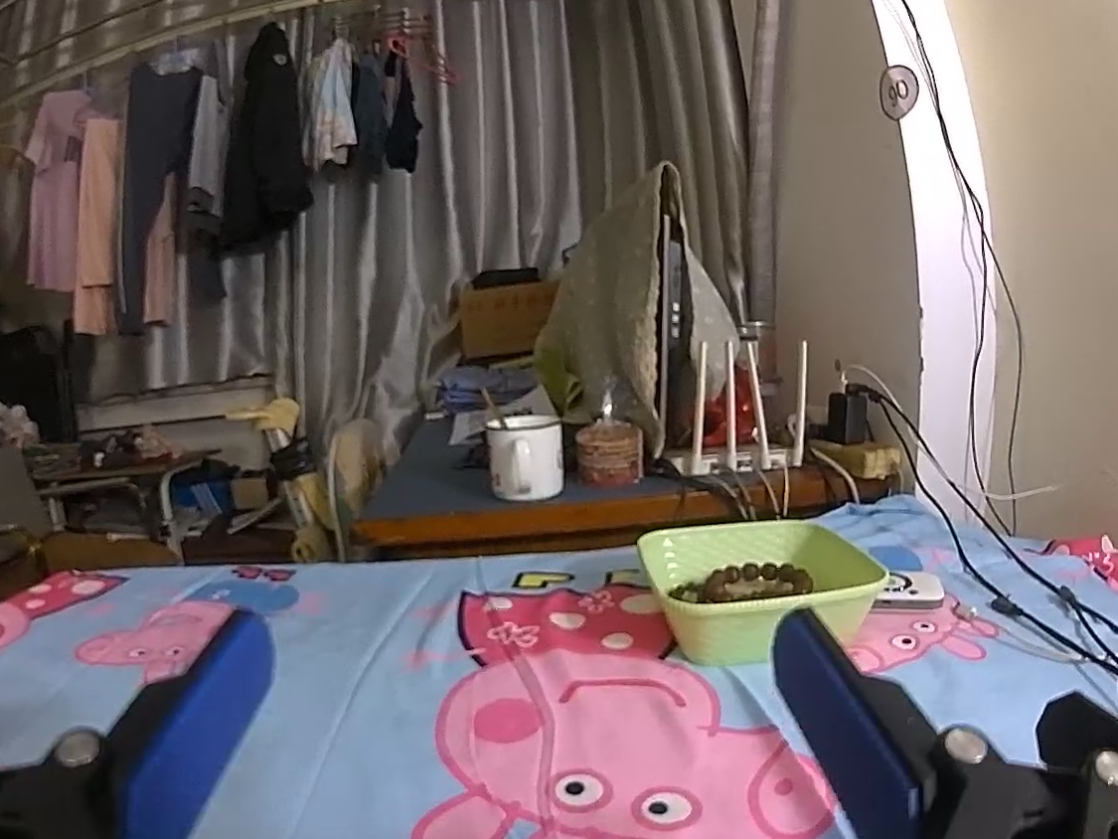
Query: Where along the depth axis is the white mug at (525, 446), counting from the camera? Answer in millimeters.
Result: It's about 673 mm away.
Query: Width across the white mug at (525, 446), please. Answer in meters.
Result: Probably around 0.081 m.
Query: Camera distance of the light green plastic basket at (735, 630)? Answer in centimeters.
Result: Roughly 36.8 cm from the viewpoint.
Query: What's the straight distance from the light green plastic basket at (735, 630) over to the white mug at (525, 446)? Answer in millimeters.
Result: approx 355 mm
